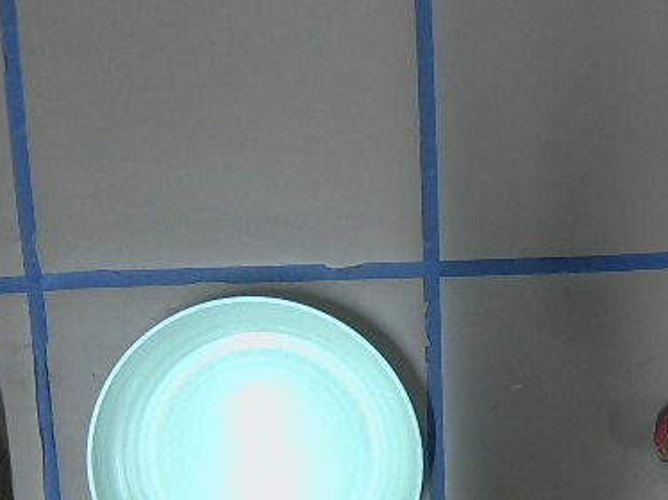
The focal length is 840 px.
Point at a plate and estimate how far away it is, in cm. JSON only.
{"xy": [252, 425], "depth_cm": 50.3}
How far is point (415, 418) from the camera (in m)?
0.49
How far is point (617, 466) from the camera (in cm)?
51.8
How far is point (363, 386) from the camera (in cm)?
49.6
